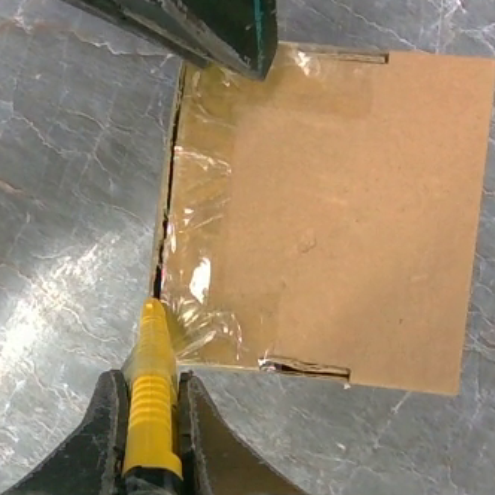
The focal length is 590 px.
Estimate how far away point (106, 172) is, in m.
0.258
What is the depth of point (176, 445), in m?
0.102
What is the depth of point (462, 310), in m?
0.189
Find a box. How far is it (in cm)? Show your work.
Location: (313, 251)
Opposite edges: (301, 373), (338, 50)
Span in pixels = sqrt((338 - 301)^2 + (373 - 50)^2) = 325 px
Actual span ≈ 10.7 cm
Depth = focal length * actual span / span in pixels = 590 * 10.7 / 325 = 19.4 cm
